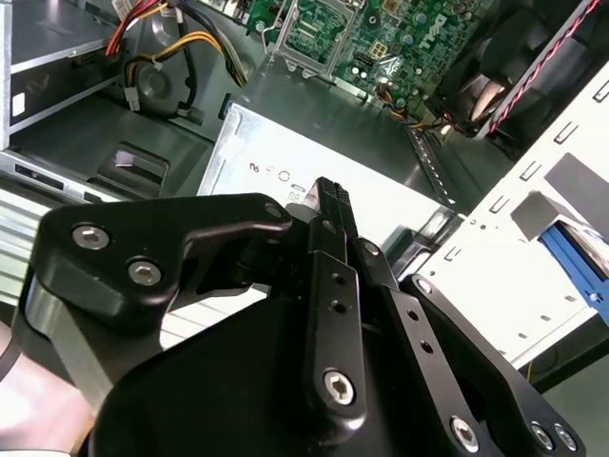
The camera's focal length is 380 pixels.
Input: how far away is the surface at (91, 391) from the camera in this shot
Output: 6.6 centimeters
Input: Is the camera closer to the surface at (182, 295) than to the surface at (53, 124)? Reply YES or NO.
Output: YES
Input: Where along the depth axis is the surface at (388, 242), counting from the camera?
Output: 23.1 centimeters
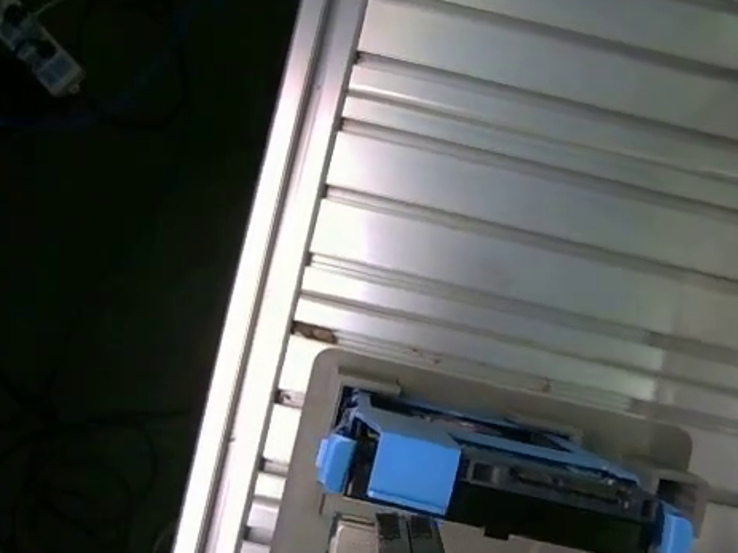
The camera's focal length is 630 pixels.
Input: how far away is the surface at (494, 255) from the camera in this shot
Output: 36.0 centimeters
Input: Is the camera closer to the surface at (43, 58) than to the surface at (311, 11)? Reply YES or NO.
Output: NO
Input: Where along the depth axis is the surface at (196, 544), counting from the camera?
Output: 34.5 centimeters
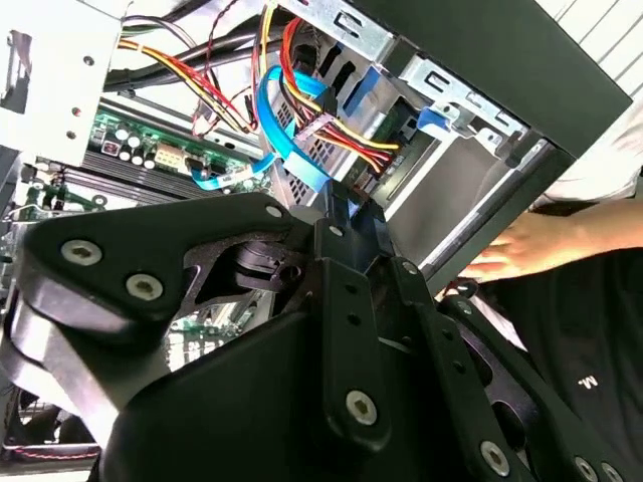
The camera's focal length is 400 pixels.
Input: how far away is the surface at (603, 298) from the camera in this shot
Output: 69.6 centimeters
Input: Is the camera closer to the surface at (557, 149) than to the surface at (322, 352)? Reply YES or NO.
Output: NO
Input: Where along the depth axis is the surface at (417, 332), counting from the camera?
Output: 9.4 centimeters
